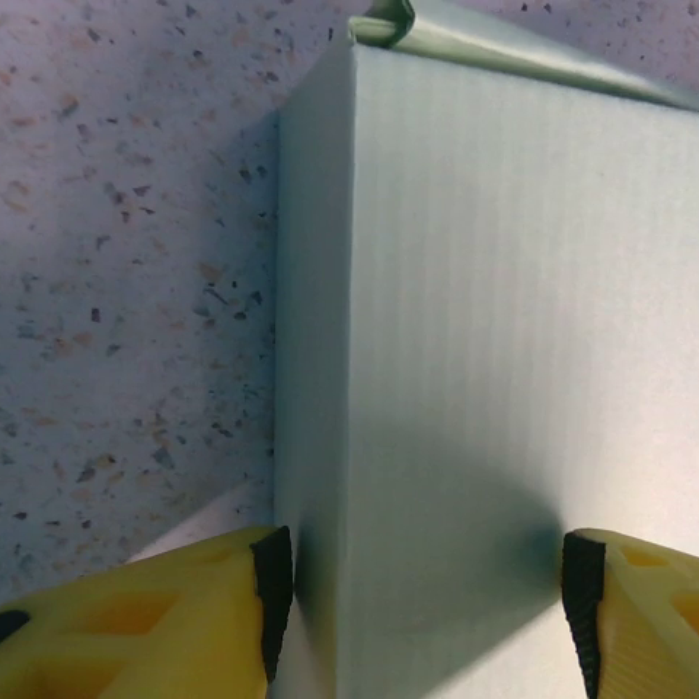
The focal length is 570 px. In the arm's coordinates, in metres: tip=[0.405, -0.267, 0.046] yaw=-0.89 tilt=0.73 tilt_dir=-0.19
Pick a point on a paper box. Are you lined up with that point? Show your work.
Paper box: at (565, 290)
Where the gripper would land if lowered straight down: (425, 556)
Error right in the image ≈ 0.015 m
Error up in the image ≈ 0.043 m
Image right, in the arm's axes = (cos(yaw), sin(yaw)) = (cos(-0.89), sin(-0.89)) = (0.629, -0.777)
Image up, in the arm's axes = (-sin(yaw), cos(yaw)) = (0.777, 0.629)
Move = error right × image right + error up × image up = 0.015 × (0.629, -0.777) + 0.043 × (0.777, 0.629) = (0.043, 0.015) m
New position = tip + move = (0.405, -0.267) + (0.043, 0.015) = (0.448, -0.252) m
Distance to move = √(0.043² + 0.015²) = 0.046 m
Lined up (within 0.02 m)? 0.046 ≥ 0.02, so no
